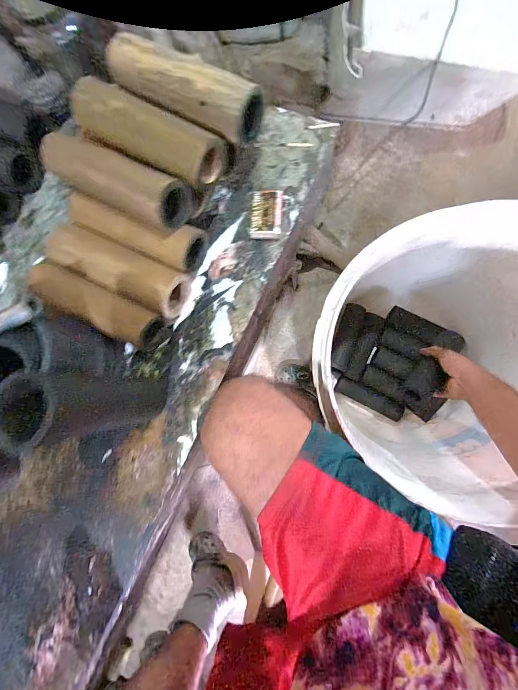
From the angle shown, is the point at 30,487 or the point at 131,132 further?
the point at 30,487

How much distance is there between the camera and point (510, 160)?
0.715 meters

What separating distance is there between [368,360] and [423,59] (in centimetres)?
59.3

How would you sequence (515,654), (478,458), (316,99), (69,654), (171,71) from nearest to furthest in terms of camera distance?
(515,654), (171,71), (69,654), (478,458), (316,99)

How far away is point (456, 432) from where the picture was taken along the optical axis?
0.635 m

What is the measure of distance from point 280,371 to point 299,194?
0.547 meters

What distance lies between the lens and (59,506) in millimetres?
409

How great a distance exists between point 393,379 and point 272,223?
1.900ft

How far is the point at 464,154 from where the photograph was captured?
0.721m

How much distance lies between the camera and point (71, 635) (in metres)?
0.378

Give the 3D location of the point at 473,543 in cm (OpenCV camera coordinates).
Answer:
(23.2, 21.5, 33.6)

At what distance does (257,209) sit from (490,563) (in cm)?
45.7

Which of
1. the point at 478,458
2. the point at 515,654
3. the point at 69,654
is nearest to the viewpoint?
the point at 515,654

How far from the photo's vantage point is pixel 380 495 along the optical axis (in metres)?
0.347

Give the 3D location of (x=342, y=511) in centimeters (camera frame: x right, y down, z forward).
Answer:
(8.7, 17.2, 32.2)

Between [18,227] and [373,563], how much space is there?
62.5 cm

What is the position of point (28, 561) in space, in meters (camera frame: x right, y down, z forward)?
(-0.303, 0.285, 0.407)

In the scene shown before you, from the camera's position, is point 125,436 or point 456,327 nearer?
point 125,436

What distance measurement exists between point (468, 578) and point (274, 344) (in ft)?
2.199

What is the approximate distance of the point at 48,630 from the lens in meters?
0.384

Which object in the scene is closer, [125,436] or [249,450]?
[249,450]

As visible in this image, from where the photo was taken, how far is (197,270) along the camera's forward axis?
399 millimetres

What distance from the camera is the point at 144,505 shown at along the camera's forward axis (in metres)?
0.380
